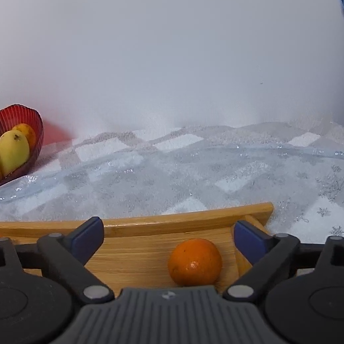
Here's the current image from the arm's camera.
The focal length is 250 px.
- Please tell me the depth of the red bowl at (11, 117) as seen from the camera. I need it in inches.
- The red bowl at (11, 117) sits about 19.4 inches away.
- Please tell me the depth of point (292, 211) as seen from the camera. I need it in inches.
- Point (292, 211) sits about 9.8 inches away.
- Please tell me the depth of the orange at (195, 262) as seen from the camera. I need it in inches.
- The orange at (195, 262) sits about 6.8 inches away.
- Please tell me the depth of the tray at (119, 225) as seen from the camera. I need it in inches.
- The tray at (119, 225) sits about 9.5 inches away.
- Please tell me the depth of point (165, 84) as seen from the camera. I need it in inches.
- Point (165, 84) sits about 19.7 inches away.
